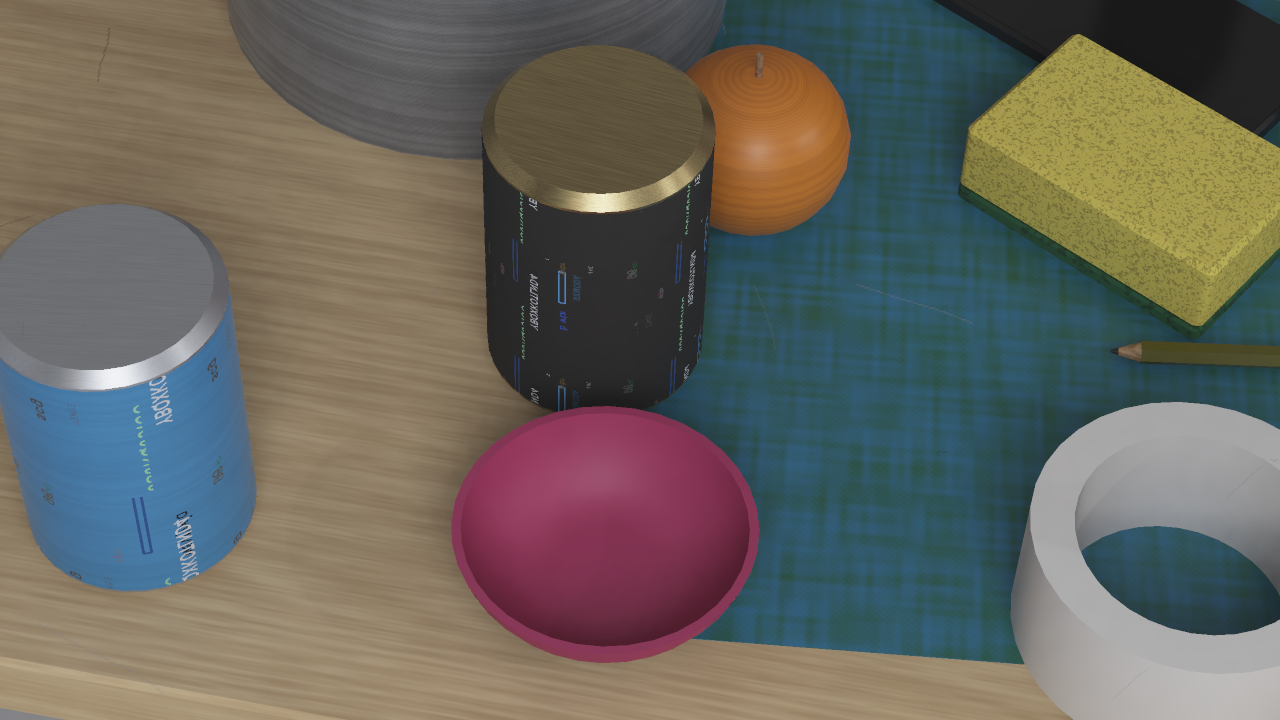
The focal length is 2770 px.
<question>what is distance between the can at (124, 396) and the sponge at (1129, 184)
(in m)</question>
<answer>0.363 meters.</answer>
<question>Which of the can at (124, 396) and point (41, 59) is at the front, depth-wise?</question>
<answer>The can at (124, 396).</answer>
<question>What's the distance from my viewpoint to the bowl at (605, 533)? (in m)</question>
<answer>0.901 meters.</answer>
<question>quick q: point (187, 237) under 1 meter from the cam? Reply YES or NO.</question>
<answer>YES.</answer>
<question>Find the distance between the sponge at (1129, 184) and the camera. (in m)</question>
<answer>0.962 meters.</answer>
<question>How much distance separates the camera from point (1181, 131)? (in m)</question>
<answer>0.980 meters.</answer>
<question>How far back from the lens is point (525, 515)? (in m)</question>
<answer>0.899 meters.</answer>
